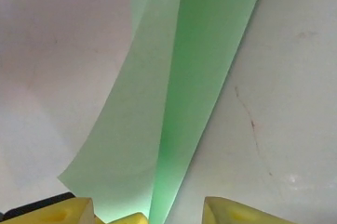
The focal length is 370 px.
| shift to point the gripper at the sheet at pixel x=192, y=48 (inches) | right 0.8 / up 0.4 |
| tool tip to the sheet at pixel x=192, y=48 along axis (inches) | 3.6 |
